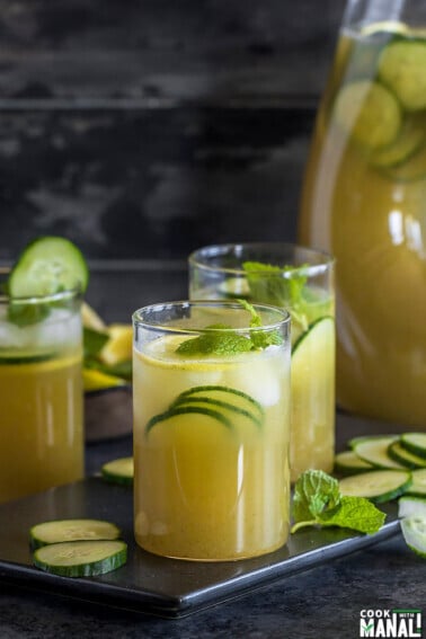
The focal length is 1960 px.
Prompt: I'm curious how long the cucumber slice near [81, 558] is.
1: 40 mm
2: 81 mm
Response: 1

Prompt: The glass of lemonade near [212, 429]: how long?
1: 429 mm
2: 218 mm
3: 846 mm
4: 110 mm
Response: 4

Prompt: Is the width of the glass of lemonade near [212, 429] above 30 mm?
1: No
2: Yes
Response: 2

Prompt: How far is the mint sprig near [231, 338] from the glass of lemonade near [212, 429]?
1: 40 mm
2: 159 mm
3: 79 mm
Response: 1

